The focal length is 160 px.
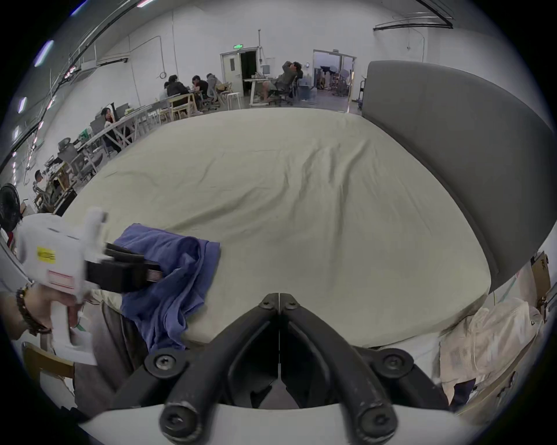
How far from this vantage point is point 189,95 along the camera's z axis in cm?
275.1

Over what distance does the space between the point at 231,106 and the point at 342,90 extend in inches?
194.38

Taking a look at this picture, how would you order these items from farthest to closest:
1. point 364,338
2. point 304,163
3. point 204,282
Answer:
point 304,163
point 204,282
point 364,338

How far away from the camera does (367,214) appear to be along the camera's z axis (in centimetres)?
33.6

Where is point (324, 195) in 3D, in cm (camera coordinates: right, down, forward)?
(10.9, -6.5, 37.8)

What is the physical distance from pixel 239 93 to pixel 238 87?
3095 millimetres

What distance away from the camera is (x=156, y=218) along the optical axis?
337 millimetres

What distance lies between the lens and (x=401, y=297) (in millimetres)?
210

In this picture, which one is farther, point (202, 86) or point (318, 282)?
point (202, 86)

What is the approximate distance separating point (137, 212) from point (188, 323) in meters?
0.354

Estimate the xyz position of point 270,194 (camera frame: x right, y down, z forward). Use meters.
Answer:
(-0.018, -0.065, 0.380)

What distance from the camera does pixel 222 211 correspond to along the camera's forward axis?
1.137 ft

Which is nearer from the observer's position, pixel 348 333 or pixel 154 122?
pixel 348 333

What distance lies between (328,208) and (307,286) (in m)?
0.181

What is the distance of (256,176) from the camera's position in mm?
431

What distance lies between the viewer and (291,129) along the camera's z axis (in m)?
0.703

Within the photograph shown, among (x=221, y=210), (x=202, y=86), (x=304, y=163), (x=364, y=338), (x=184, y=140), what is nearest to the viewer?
(x=364, y=338)

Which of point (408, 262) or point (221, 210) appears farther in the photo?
point (221, 210)

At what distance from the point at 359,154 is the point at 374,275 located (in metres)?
0.477

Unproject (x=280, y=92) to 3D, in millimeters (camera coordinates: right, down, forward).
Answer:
(65, -3317, 3367)

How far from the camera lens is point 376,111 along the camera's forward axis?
0.841 meters

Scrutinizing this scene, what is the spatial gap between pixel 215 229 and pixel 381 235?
1.123 ft

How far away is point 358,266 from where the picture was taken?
258 millimetres
